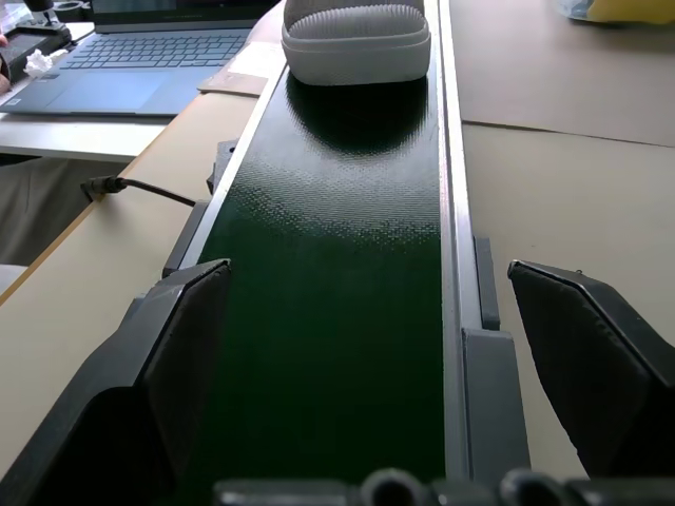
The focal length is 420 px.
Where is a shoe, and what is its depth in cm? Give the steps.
Location: (354, 36)
Endpoints: (282, 43), (429, 43)
Size in the image = 429 - 282 = 147 px
Actual size ≈ 7.4 cm
Depth = focal length × actual size / size in the image = 420 × 7.4 / 147 = 21.1 cm
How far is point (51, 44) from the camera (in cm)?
63.3
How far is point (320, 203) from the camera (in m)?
0.17
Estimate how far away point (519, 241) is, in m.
0.21
